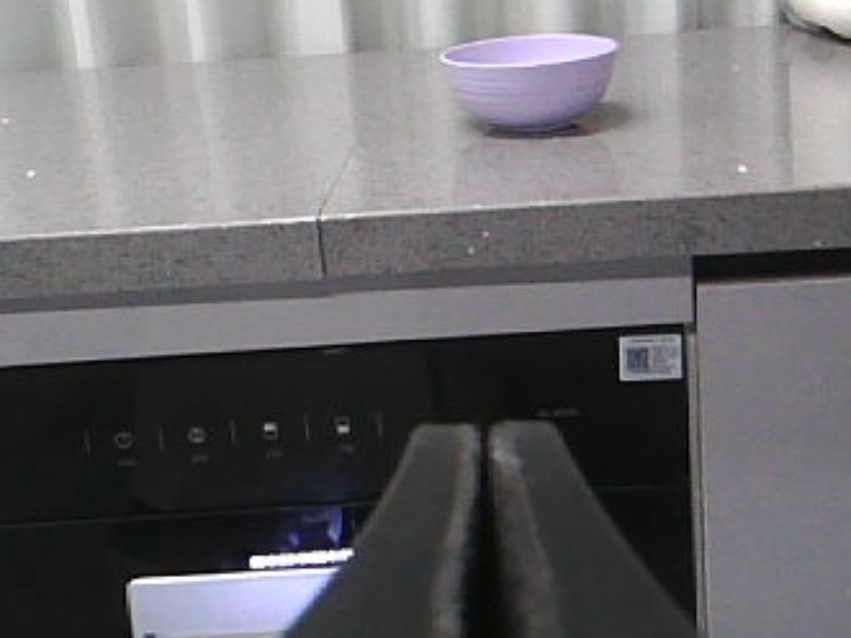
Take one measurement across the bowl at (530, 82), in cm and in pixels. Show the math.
Physical span ≈ 11.3 cm
Opposite edges: (451, 82), (608, 82)
Span in pixels = 608 − 451 = 157 px
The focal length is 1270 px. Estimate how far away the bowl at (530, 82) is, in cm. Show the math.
Distance from the camera = focal length × physical span / span in pixels = 1270 × 11.3 / 157 = 91.4 cm
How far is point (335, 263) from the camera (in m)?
0.766
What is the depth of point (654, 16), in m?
1.374
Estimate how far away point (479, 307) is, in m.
0.786
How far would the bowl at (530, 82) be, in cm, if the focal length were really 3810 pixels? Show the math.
Distance from the camera = focal length × physical span / span in pixels = 3810 × 11.3 / 157 = 274.2 cm
